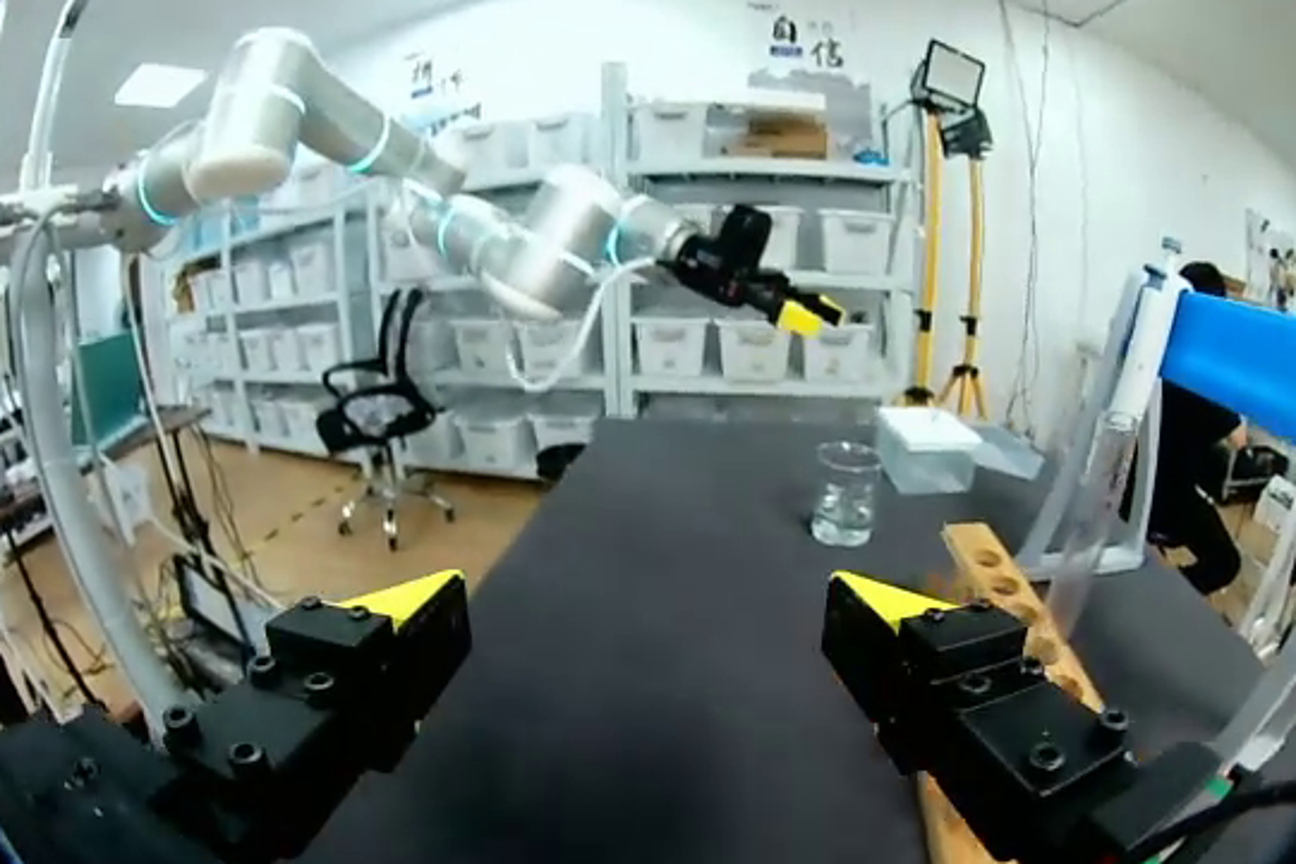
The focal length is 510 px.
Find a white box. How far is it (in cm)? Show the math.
Position in the image: (753, 350)
Endpoints: (722, 350), (789, 350)
Size in the image = 789 - 722 = 67 px
Real size ≈ 25.0 cm
Distance = focal length · real size / size in the image = 510 · 25.0 / 67 = 190.3 cm
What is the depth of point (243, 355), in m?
2.455
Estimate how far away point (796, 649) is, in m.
0.312
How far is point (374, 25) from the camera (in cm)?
213.3
